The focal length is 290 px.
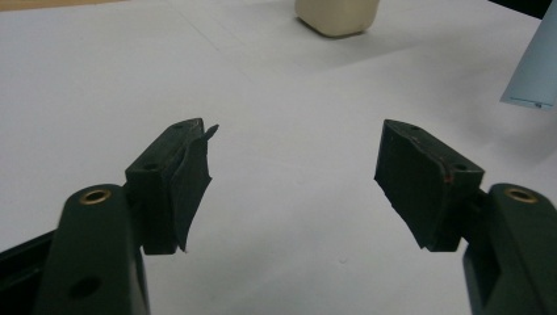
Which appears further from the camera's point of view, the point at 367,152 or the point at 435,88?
the point at 435,88

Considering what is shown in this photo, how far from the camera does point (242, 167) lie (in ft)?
0.620

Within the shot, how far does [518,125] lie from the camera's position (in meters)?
0.257

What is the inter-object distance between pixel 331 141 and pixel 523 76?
13.4 cm

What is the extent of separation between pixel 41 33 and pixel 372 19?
0.353 metres

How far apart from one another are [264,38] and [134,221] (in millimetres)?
289

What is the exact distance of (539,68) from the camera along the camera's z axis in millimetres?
185

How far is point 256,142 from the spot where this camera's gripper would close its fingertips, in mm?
101

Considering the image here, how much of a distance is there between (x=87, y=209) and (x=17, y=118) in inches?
7.52

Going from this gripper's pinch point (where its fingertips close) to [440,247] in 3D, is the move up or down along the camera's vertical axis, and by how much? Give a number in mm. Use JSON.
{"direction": "down", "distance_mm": 30}

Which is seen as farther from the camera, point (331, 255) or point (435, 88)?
point (435, 88)

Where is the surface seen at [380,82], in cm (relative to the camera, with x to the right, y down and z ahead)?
(10.1, -7.5, 28.3)

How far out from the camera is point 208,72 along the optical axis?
0.261 meters

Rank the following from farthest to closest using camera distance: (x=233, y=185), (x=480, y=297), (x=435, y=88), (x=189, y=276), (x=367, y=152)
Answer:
(x=435, y=88) > (x=367, y=152) > (x=233, y=185) > (x=189, y=276) > (x=480, y=297)

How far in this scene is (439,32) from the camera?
0.388m

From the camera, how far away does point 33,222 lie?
0.486 ft

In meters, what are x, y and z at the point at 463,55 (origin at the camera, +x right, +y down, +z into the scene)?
(0.226, -0.125, 0.346)

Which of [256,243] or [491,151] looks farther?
[491,151]

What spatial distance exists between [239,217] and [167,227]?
0.087 meters

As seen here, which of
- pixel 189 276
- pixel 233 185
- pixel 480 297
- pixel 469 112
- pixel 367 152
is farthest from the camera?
pixel 469 112

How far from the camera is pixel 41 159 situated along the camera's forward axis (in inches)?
6.92

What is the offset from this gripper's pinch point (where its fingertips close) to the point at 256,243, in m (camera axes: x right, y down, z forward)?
(-0.017, 0.051, 0.046)

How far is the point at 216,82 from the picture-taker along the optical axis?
0.252 meters

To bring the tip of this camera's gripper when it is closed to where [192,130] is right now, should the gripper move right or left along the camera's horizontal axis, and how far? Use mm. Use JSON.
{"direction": "left", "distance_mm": 34}

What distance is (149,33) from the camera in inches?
11.79

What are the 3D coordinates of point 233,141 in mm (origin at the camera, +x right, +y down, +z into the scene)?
(-33, -12, 204)

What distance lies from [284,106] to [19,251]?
19.6cm
